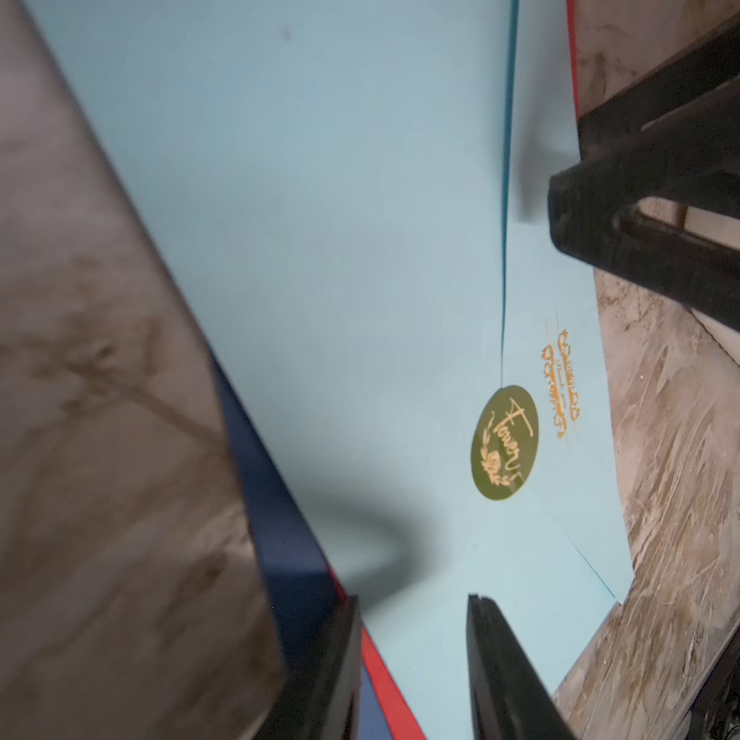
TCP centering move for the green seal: 26 mm to the right, 23 mm up
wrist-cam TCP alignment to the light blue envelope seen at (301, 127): 19 mm to the left, 92 mm up
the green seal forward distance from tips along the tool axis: 39 mm
